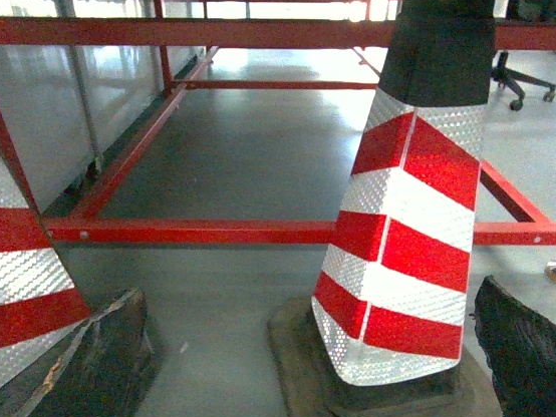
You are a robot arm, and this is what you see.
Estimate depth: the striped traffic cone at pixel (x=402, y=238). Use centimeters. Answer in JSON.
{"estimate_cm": 52.3}
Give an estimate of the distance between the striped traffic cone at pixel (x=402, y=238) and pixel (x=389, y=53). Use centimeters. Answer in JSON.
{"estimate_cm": 23.2}
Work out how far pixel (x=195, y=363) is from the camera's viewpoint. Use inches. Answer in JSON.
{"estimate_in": 30.1}
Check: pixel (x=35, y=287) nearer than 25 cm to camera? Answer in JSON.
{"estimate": false}
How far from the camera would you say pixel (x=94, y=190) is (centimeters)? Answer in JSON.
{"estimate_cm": 105.7}
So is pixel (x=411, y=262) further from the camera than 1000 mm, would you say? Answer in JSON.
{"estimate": false}
